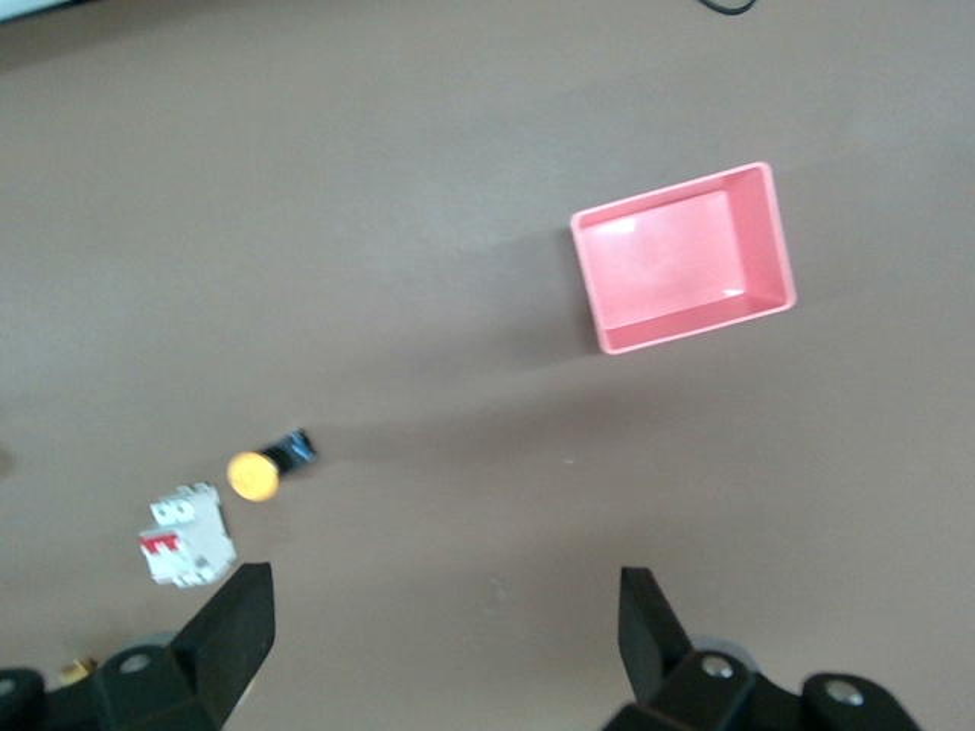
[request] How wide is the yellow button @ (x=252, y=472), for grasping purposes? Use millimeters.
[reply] 41 millimeters
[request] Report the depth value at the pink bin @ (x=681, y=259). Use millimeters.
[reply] 499 millimeters
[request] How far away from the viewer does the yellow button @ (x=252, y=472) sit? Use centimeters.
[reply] 47.0 centimeters
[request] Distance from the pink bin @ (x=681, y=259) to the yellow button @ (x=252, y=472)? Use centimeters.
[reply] 39.5 centimeters
